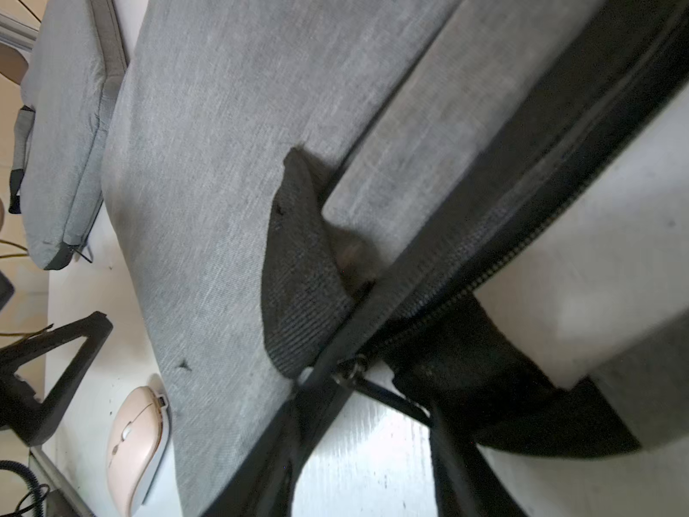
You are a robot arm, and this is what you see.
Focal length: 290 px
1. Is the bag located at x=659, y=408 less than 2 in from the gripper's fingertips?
No.
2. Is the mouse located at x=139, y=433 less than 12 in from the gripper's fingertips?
Yes.
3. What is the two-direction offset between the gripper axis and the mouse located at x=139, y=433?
6.9 in left, 5.5 in down.
